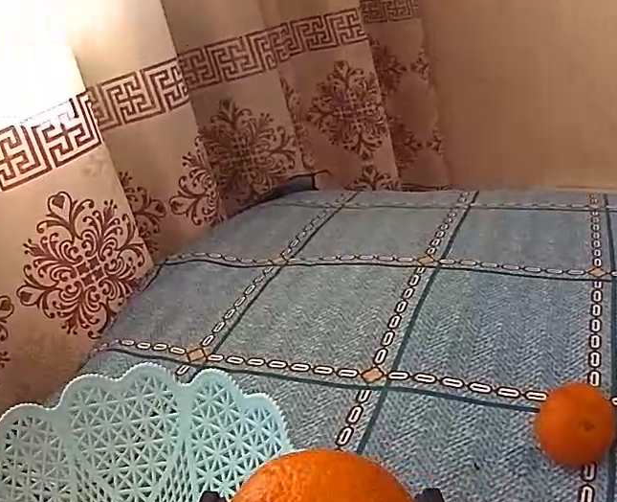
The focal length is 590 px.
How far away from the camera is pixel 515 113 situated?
42.26 inches

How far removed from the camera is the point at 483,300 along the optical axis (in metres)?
0.371

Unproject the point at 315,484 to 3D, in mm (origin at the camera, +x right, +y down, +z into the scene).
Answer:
(1, 40, 96)

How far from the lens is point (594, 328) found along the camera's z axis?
12.79 inches

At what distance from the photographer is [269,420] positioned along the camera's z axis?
246mm

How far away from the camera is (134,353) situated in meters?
0.401

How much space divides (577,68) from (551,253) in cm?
72.8

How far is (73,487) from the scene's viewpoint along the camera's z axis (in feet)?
0.909

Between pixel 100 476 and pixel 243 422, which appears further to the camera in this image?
pixel 100 476

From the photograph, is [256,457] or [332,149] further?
[332,149]

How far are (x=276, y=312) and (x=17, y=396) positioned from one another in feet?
0.878

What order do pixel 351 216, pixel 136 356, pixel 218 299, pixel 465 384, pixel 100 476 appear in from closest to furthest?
pixel 100 476, pixel 465 384, pixel 136 356, pixel 218 299, pixel 351 216

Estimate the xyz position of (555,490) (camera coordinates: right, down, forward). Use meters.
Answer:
(0.113, 0.105, 0.235)

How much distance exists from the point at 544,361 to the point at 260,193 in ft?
1.527

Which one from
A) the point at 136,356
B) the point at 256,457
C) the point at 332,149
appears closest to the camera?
the point at 256,457

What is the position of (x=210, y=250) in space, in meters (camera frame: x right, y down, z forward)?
(-0.088, -0.001, 0.530)

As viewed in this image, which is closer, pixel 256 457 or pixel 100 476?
pixel 256 457

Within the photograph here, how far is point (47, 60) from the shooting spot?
436 millimetres

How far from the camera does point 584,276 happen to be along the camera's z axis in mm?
376

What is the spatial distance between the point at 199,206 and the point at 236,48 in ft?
0.624

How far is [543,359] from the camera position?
0.312 metres

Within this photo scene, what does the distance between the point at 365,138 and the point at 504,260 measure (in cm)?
44.7

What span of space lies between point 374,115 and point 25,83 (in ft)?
1.653
